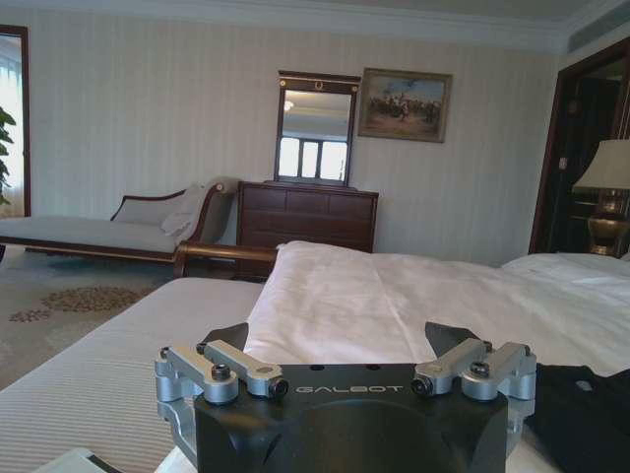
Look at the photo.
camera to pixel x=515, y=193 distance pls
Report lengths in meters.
About 3.632 m
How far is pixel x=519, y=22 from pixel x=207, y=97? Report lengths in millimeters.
About 2864 mm
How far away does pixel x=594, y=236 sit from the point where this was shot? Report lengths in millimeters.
About 2414 mm
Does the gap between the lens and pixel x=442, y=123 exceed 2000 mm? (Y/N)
Y
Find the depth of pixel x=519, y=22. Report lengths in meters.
About 3.409 m
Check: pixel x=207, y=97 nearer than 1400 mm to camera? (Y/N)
N
